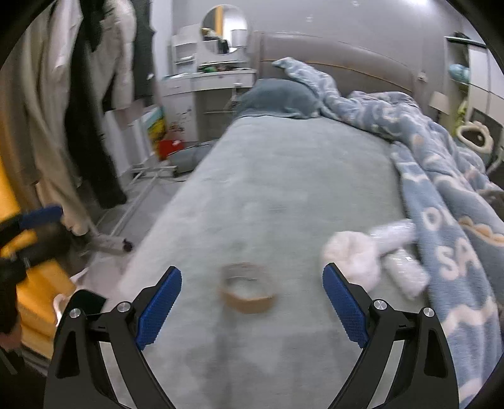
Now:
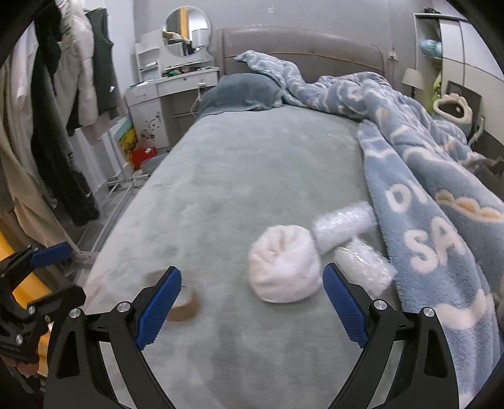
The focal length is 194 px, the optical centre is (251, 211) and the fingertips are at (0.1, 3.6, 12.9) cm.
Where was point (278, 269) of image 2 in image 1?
[353, 267]
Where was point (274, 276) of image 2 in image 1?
[351, 273]
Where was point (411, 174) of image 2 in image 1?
[442, 200]
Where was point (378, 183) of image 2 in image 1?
[415, 204]
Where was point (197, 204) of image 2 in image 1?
[258, 203]
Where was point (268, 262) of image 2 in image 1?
[343, 261]
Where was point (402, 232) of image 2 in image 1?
[434, 247]
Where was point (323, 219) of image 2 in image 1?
[376, 230]
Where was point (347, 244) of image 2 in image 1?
[395, 252]
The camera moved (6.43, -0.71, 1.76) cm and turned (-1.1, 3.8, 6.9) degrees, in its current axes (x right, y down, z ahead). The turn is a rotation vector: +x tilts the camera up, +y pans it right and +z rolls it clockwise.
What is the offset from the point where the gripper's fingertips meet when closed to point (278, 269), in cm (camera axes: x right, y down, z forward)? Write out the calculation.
In image 1: (353, 267)
Lens distortion: too large to triangulate
Estimated depth ~ 13.6 cm
Right of the camera = (x - centre x) * depth / focal length = (278 - 251) * 13.6 / 194 = 1.9 cm
Down from the camera = (y - centre y) * depth / focal length = (269 - 211) * 13.6 / 194 = 4.1 cm
Offset = (right, down, depth) - fingertips = (1.9, 4.1, 13.6) - (0.1, 3.6, 12.9) = (1.8, 0.5, 0.7) cm
Would closing now pinch that exact spot? maybe
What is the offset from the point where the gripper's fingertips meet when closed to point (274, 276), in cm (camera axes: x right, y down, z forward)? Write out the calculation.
In image 1: (351, 273)
Lens distortion: too large to triangulate
Estimated depth ~ 13.4 cm
Right of the camera ~ 1.6 cm
Down from the camera ~ 4.7 cm
Offset = (right, down, depth) - fingertips = (1.6, 4.7, 13.4) - (0.1, 3.6, 12.9) = (1.5, 1.1, 0.5) cm
Would closing now pinch that exact spot? maybe
